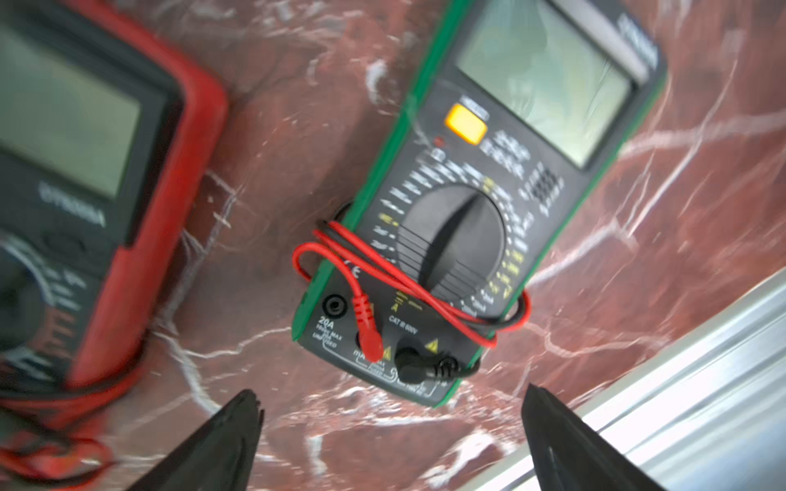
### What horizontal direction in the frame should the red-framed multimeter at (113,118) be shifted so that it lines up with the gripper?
right

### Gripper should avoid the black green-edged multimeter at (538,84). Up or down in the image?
down

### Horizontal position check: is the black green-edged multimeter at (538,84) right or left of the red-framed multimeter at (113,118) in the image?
right

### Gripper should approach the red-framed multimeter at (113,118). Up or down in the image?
up

